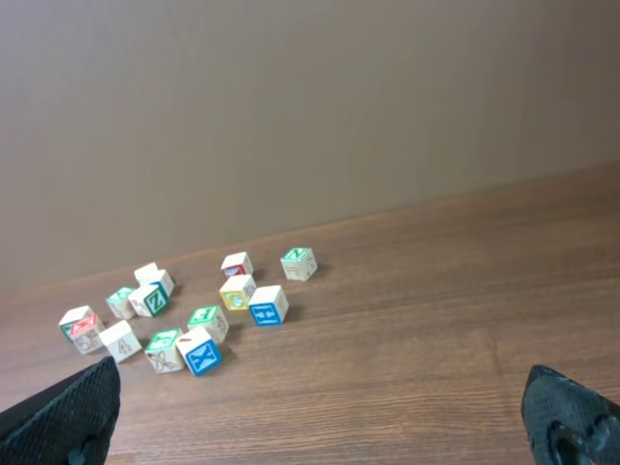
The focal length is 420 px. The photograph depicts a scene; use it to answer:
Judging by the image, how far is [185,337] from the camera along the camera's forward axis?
0.419 meters

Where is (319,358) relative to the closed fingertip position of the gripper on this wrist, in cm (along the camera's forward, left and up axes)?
(28.7, -0.7, -8.0)

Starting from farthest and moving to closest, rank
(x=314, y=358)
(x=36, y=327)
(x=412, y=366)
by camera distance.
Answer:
(x=36, y=327), (x=314, y=358), (x=412, y=366)

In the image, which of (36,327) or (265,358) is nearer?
(265,358)

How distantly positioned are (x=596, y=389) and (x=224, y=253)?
50.2 cm

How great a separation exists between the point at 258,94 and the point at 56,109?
0.982 ft

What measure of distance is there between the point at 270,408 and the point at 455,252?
0.264 meters

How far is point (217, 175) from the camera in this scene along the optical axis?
625mm

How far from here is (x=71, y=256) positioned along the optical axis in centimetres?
72.5

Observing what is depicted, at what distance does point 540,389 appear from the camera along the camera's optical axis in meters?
0.086

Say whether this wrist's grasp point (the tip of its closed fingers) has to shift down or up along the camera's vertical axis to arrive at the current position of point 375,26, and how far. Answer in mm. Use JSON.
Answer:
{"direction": "up", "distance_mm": 288}

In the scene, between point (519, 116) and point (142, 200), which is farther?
point (142, 200)

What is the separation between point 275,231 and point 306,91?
0.218 metres

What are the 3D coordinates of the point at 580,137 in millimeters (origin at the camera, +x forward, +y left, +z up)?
(541, -359, 126)

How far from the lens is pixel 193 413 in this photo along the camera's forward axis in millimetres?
364

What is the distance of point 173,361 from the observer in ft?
1.369

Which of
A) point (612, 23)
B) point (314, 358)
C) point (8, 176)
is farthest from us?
point (8, 176)

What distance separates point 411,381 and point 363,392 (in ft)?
0.127

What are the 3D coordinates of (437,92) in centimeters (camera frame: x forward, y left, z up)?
(53.7, -16.5, 18.2)

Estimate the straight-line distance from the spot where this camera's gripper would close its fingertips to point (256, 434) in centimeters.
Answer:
26.4

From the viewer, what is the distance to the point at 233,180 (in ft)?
2.056

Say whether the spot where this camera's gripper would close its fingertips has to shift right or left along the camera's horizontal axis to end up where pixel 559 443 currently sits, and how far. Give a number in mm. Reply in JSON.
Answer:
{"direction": "right", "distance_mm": 47}

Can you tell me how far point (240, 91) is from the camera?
1.856 ft

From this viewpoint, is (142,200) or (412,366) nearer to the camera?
(412,366)

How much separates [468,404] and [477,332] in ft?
0.252

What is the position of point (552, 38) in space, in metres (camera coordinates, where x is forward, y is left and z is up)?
(0.494, -0.293, 0.235)

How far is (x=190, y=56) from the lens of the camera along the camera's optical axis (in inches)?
21.75
